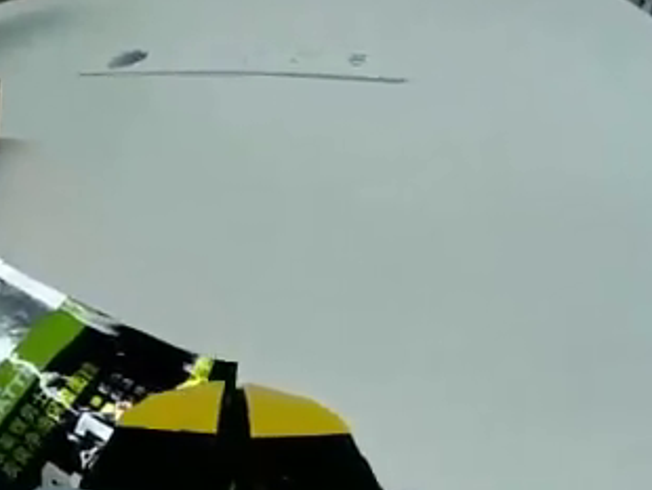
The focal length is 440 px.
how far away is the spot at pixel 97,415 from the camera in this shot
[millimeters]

about 122 mm

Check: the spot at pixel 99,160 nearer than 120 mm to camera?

no

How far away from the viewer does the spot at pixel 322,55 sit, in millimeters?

about 338 mm

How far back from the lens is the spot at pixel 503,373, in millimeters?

about 137 mm

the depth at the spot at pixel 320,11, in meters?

about 0.44 m

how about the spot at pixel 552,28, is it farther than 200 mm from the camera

yes

